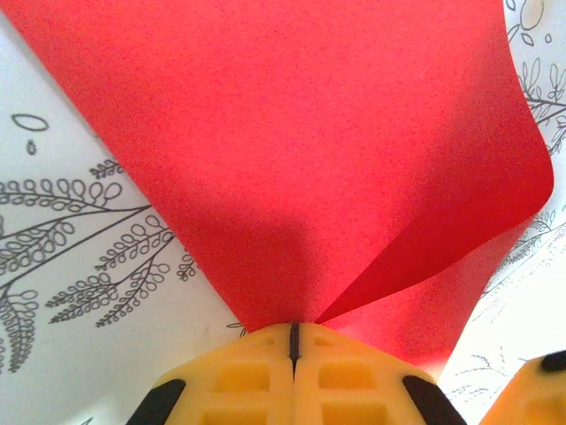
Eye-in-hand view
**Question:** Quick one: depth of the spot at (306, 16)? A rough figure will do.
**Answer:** around 3 inches

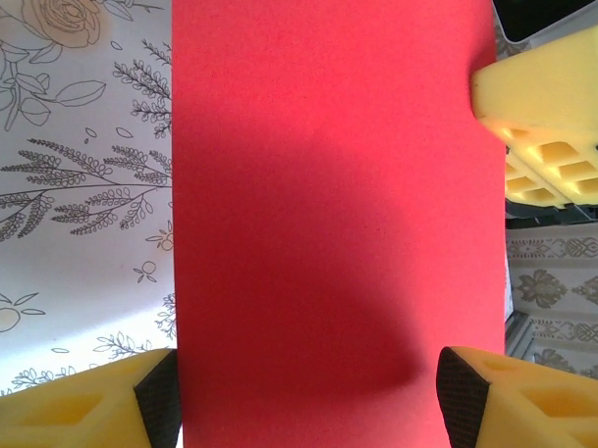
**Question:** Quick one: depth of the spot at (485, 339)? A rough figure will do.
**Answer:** around 4 inches

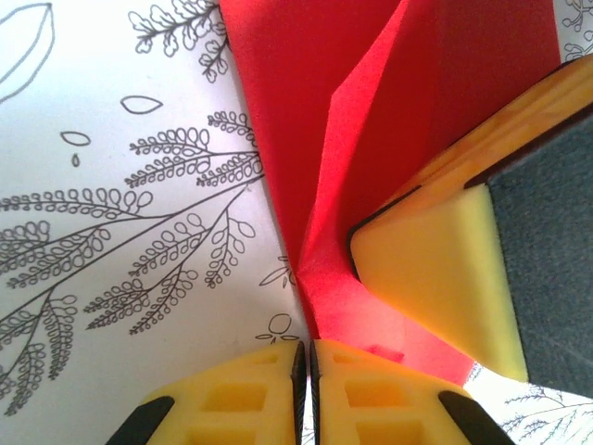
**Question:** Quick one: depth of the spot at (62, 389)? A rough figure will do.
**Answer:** around 3 inches

